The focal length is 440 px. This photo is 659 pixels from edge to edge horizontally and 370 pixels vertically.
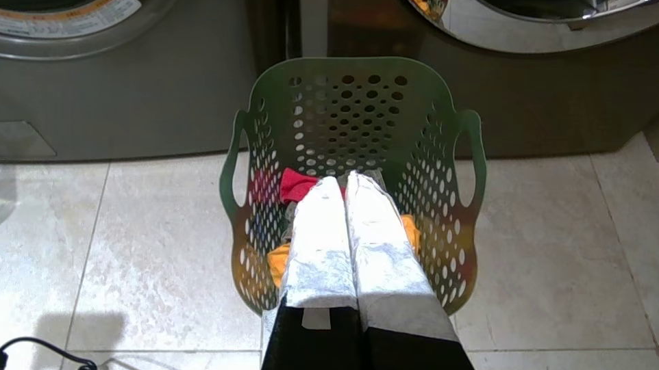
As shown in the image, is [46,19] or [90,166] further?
[90,166]

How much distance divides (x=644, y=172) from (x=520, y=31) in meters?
0.540

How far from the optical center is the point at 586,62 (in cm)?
71.8

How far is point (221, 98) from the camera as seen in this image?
791 mm

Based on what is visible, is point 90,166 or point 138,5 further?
point 90,166

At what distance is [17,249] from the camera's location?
0.799 m

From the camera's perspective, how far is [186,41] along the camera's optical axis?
2.229ft

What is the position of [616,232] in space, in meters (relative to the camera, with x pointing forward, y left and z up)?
(0.883, -0.559, -0.095)

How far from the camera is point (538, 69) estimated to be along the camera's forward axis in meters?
0.724

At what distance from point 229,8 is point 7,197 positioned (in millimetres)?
619

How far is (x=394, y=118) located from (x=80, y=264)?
62.8 cm

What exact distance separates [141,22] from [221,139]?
28.9cm

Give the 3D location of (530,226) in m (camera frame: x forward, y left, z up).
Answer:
(0.879, -0.392, -0.083)

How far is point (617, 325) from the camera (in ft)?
2.568

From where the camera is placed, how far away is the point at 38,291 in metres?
0.758

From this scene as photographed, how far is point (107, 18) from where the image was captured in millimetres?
647

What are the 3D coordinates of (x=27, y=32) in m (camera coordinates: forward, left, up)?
(0.649, 0.455, 0.230)

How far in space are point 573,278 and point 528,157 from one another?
266mm

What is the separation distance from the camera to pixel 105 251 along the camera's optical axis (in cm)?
80.4

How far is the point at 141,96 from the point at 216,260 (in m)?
0.319
